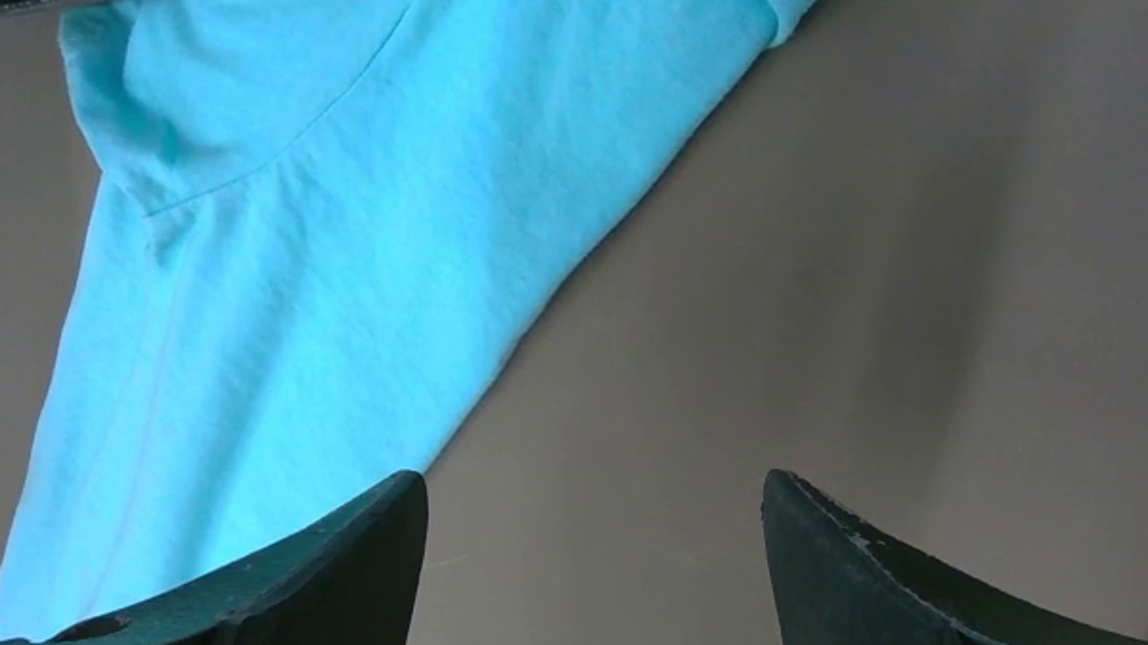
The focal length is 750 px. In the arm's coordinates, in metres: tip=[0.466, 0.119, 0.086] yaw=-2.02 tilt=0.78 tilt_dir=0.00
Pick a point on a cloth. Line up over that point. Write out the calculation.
Cloth: at (368, 140)
Going straight down, the gripper lands at: (690, 416)
Error right in the picture ≈ -0.096 m
Error up in the picture ≈ 0.076 m
Picture right, in the arm's axes = (cos(yaw), sin(yaw)) = (cos(-2.02), sin(-2.02)) = (-0.434, -0.901)
Picture up, in the arm's axes = (-sin(yaw), cos(yaw)) = (0.901, -0.434)
Move = error right × picture right + error up × picture up = -0.096 × (-0.434, -0.901) + 0.076 × (0.901, -0.434) = (0.110, 0.054) m
Goal = tip + move = (0.466, 0.119) + (0.110, 0.054) = (0.576, 0.173) m
Distance to move = √(0.110² + 0.054²) = 0.123 m
Already lined up (within 0.02 m)? 0.123 ≥ 0.02, so no
